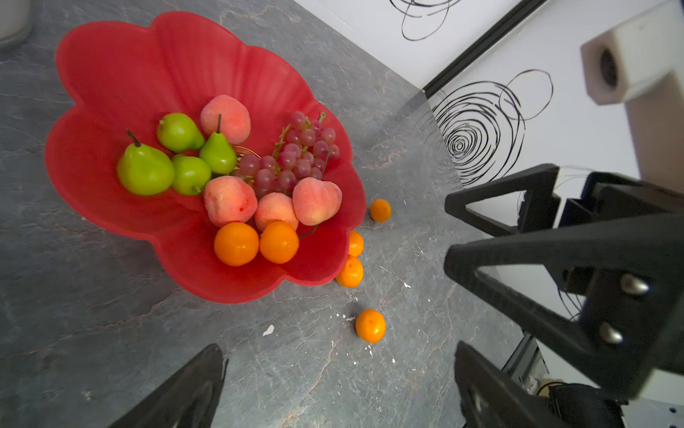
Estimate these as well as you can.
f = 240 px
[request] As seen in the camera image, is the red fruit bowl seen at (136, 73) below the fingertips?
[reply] no
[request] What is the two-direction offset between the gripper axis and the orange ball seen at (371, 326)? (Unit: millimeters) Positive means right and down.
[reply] [36, 122]
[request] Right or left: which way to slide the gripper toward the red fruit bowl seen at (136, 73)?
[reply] left
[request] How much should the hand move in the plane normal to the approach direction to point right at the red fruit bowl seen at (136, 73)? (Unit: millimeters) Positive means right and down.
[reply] [-155, -98]
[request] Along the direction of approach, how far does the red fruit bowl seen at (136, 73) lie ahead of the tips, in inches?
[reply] 6.0
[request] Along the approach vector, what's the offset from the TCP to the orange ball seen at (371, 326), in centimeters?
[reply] 11.7
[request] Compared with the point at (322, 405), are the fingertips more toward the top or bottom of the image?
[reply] top
